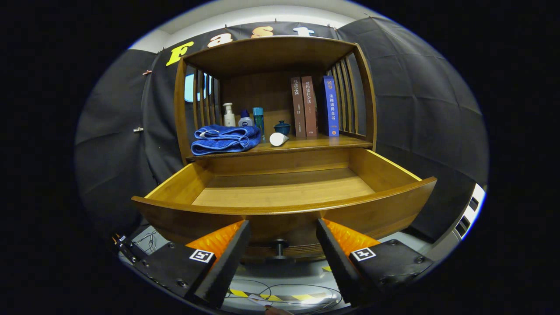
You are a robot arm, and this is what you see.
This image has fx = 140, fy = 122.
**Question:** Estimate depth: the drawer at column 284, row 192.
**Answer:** 35.9cm.

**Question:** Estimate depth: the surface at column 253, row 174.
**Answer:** 47.0cm.

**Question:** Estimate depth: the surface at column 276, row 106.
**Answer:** 61.4cm.

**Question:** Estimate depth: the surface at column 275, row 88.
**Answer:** 58.4cm.

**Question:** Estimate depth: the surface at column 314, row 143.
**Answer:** 37.2cm.

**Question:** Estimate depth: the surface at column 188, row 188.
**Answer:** 30.5cm.

